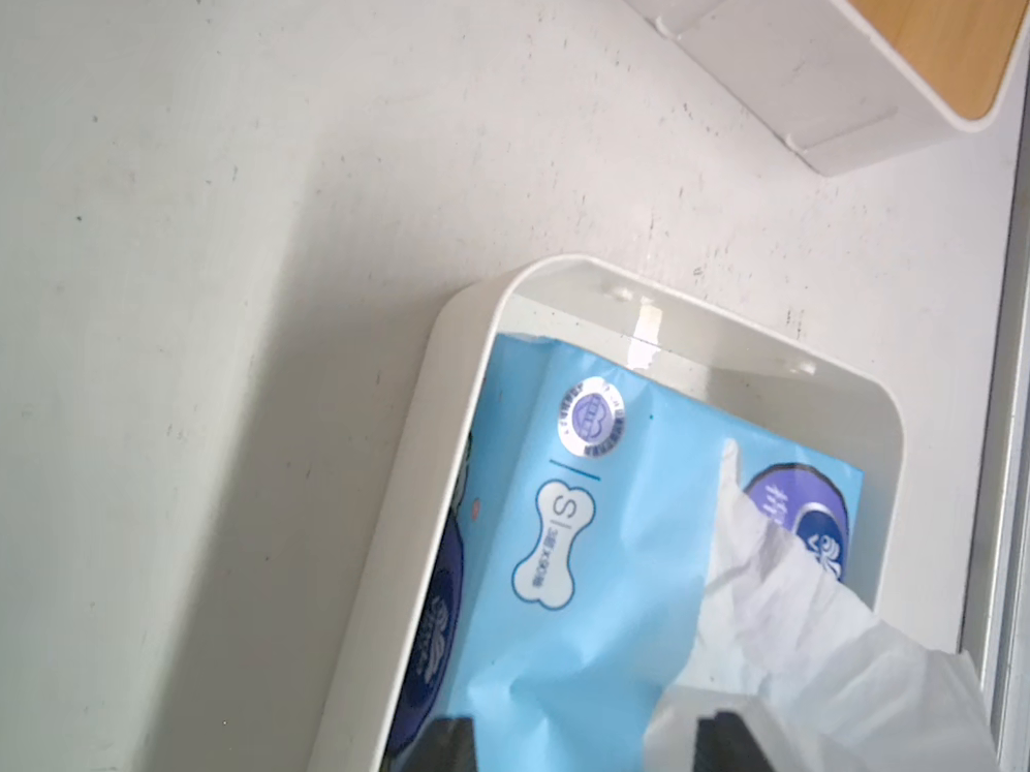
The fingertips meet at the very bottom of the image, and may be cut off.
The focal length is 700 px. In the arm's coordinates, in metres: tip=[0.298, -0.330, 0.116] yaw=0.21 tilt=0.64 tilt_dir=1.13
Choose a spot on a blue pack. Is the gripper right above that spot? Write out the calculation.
Blue pack: at (576, 559)
Where the gripper would land: (501, 639)
Offset right in the image ≈ 0.016 m
Offset up in the image ≈ 0.013 m
Image right, in the arm's axes = (cos(yaw), sin(yaw)) = (cos(0.21), sin(0.21)) = (0.978, 0.208)
Image up, in the arm's axes = (-sin(yaw), cos(yaw)) = (-0.208, 0.978)
Move = offset right * image right + offset up * image up = 0.016 * (0.978, 0.208) + 0.013 * (-0.208, 0.978) = (0.013, 0.016) m
Goal = tip + move = (0.298, -0.330) + (0.013, 0.016) = (0.311, -0.314) m
Distance to move = sqrt(0.013^2 + 0.016^2) = 0.021 m
Lined up (within 0.02 m)? 0.021 >= 0.02, so no
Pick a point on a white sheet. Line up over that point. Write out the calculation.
White sheet: at (814, 653)
Where the gripper would land: (501, 639)
Offset right in the image ≈ 0.071 m
Offset up in the image ≈ -0.011 m
Image right, in the arm's axes = (cos(yaw), sin(yaw)) = (cos(0.21), sin(0.21)) = (0.978, 0.208)
Image up, in the arm's axes = (-sin(yaw), cos(yaw)) = (-0.208, 0.978)
Move = offset right * image right + offset up * image up = 0.071 * (0.978, 0.208) + (-0.011) * (-0.208, 0.978) = (0.072, 0.004) m
Goal = tip + move = (0.298, -0.330) + (0.072, 0.004) = (0.370, -0.326) m
Distance to move = sqrt(0.072^2 + 0.004^2) = 0.072 m
Already lined up (within 0.02 m)? 0.072 >= 0.02, so no
